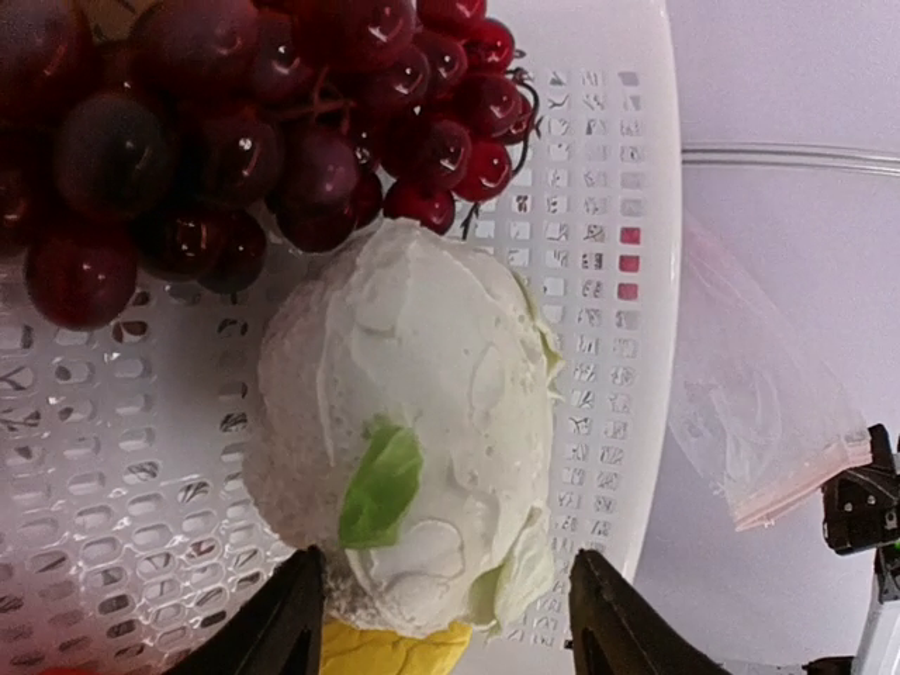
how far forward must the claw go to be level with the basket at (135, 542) Roughly 0.8 centimeters.
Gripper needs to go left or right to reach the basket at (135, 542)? Left.
